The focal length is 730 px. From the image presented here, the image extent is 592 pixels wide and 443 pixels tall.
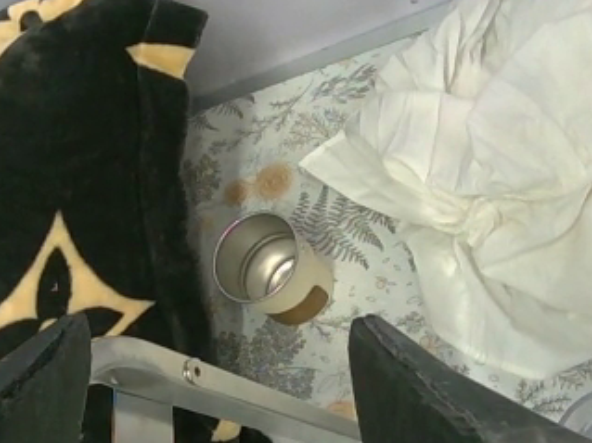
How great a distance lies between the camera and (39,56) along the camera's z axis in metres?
0.56

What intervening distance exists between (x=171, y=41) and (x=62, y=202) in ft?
0.54

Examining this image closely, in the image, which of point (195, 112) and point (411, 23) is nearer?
point (411, 23)

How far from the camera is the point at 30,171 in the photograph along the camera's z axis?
0.53 m

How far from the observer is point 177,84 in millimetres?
598

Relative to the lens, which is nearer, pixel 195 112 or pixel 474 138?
pixel 474 138

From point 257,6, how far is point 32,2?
209 mm

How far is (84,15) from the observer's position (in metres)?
0.57

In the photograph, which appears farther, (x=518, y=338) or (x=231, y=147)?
(x=231, y=147)

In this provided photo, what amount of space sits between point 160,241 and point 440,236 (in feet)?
0.72

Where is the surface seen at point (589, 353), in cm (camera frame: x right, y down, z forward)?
(19.7, 8.9, 50.8)

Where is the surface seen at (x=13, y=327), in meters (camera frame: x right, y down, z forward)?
(-0.208, 0.078, 0.517)

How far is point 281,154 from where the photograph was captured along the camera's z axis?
28.08 inches

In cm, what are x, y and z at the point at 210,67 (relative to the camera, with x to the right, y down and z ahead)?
(-9.2, -16.5, 77.6)

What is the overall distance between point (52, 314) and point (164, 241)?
0.345 ft

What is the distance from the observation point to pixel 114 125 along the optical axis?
0.56 meters

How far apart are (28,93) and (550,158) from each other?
1.247 feet

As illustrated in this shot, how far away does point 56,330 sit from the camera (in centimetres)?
12.9

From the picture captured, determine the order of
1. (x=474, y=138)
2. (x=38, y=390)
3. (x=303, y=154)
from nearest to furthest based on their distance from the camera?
(x=38, y=390)
(x=474, y=138)
(x=303, y=154)

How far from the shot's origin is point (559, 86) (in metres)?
0.53

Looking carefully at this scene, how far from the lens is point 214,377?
237 millimetres

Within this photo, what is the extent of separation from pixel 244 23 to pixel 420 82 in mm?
202

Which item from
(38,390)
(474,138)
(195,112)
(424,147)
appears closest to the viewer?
(38,390)
